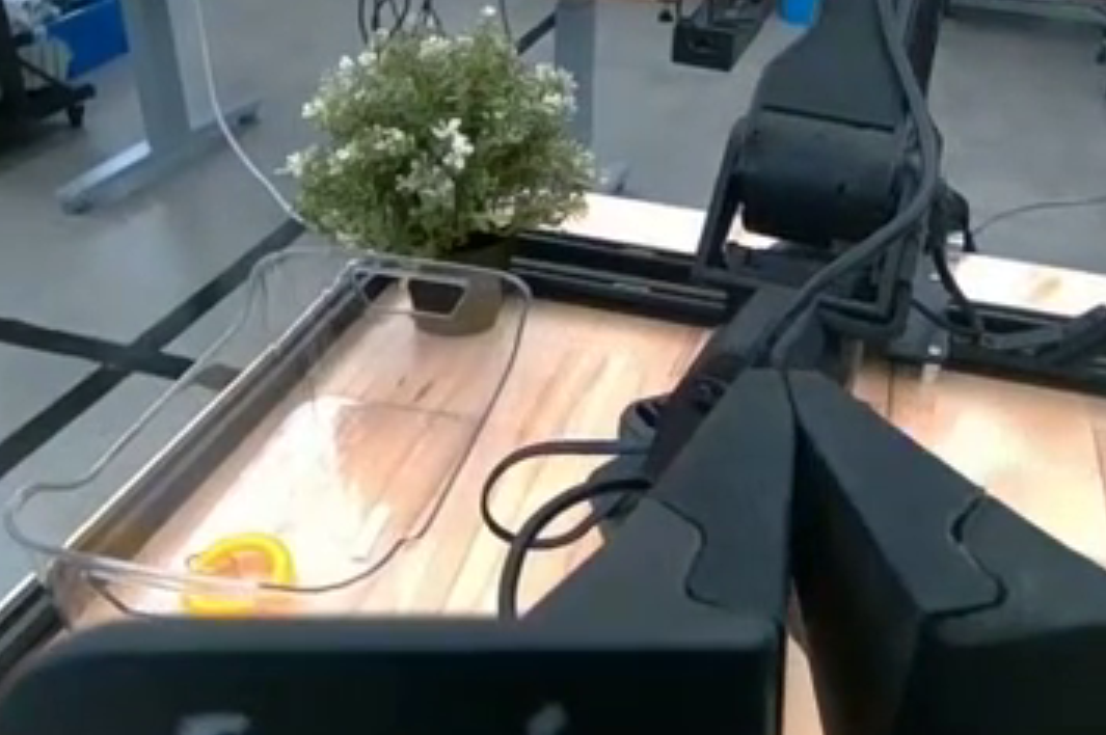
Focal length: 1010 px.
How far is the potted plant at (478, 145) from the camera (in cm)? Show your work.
Physical size ≈ 18.7 cm
Opposite edges: (307, 120), (593, 162)
Size in the image = √((593 - 307)² + (162 - 120)²) = 289 px
Depth = focal length × physical size / size in the image = 1010 × 18.7 / 289 = 65.4 cm
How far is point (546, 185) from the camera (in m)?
0.67
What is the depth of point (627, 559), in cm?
6.7
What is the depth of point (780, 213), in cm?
39.9
